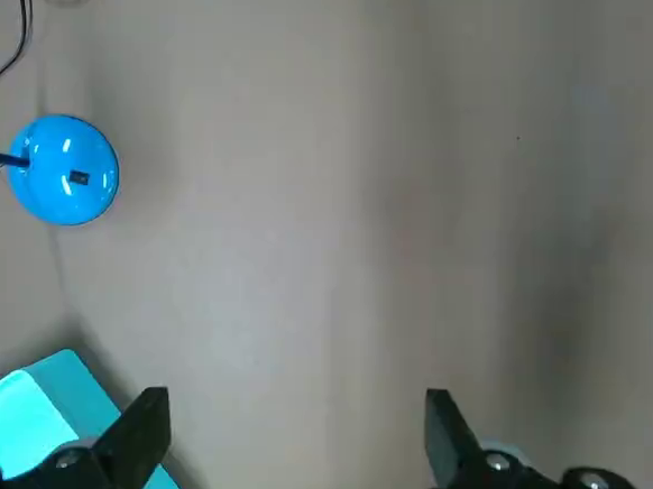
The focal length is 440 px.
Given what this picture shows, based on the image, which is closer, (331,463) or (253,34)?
(253,34)

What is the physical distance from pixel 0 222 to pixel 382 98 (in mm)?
536

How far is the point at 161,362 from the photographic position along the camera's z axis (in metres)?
0.602

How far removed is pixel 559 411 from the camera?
61.6 cm

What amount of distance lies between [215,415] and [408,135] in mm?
470

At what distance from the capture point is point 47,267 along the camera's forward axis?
1.921 ft

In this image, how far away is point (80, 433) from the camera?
50.9 centimetres

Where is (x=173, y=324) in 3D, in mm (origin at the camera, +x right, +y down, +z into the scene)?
(-212, 111, 596)

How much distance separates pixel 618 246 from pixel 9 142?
82.6 cm

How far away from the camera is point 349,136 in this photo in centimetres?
57.2

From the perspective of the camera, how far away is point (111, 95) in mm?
562

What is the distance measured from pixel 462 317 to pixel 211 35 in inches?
19.67

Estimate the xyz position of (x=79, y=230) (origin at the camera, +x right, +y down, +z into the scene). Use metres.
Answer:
(-0.334, -0.019, 0.581)

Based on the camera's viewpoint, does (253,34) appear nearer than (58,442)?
Yes

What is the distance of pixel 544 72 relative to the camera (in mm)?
566

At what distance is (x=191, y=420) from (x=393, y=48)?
1.889ft

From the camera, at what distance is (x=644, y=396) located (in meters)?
0.614

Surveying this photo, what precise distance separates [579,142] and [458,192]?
0.171m

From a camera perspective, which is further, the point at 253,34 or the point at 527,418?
the point at 527,418

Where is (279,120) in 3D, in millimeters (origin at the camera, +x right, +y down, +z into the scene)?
(-61, -161, 569)

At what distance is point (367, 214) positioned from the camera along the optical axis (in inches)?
22.96
